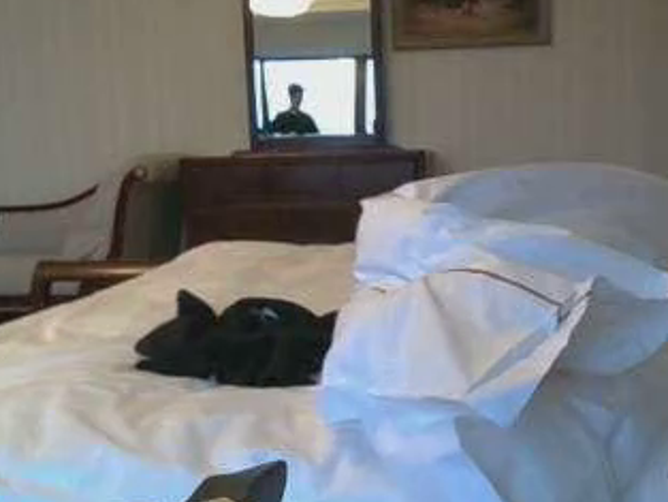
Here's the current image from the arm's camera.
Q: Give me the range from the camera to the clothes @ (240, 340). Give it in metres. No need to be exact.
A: 1.10 m.
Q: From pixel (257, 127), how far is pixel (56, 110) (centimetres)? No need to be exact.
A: 109 cm.
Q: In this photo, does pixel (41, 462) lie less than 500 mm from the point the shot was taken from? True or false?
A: False.
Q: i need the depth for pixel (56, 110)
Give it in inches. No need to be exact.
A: 183 in.
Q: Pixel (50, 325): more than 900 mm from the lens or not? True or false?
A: True.
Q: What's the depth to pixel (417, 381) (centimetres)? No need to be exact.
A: 72 cm.
